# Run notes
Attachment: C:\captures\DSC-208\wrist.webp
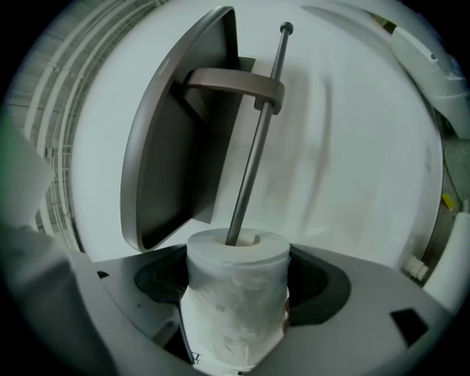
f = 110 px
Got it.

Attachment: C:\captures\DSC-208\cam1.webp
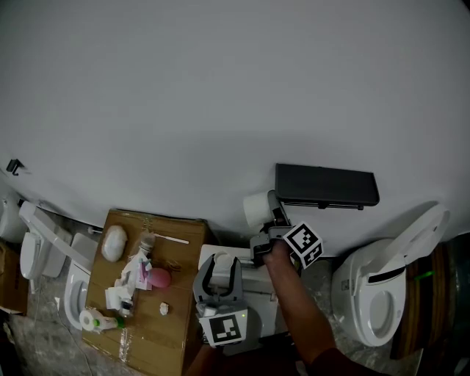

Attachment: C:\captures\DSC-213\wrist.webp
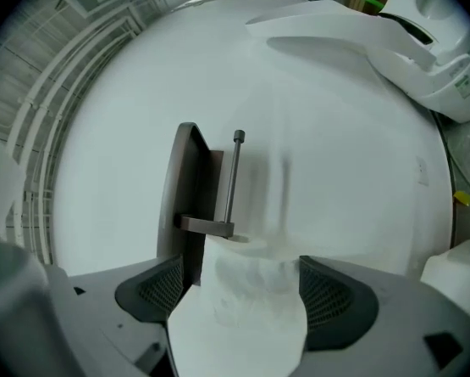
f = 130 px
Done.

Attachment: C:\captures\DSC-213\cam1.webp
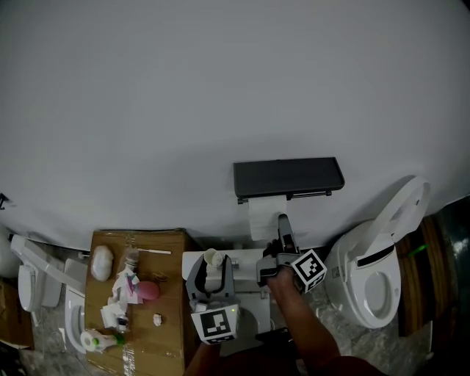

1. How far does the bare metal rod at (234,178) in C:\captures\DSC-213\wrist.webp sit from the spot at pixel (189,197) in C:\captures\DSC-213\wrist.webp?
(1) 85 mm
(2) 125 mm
(1)
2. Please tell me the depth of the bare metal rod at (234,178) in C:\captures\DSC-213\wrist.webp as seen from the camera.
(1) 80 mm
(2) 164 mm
(2)
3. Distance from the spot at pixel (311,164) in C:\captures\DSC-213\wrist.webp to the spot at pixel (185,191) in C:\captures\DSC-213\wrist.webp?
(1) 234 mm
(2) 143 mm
(1)
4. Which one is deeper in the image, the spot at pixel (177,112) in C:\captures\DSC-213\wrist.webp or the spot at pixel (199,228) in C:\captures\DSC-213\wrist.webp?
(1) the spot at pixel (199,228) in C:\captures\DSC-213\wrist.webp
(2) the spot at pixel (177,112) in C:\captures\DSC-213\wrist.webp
(2)
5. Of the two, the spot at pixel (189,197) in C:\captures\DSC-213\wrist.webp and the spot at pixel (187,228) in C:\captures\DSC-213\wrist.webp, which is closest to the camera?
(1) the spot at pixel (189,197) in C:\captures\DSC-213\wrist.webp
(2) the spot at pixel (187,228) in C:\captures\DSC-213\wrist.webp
(2)
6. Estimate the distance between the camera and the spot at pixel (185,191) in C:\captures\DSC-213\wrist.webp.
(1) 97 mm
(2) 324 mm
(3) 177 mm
(3)
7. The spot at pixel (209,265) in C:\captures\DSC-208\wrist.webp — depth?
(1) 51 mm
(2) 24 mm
(1)
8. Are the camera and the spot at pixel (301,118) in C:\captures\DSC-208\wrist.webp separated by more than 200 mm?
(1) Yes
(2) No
(2)
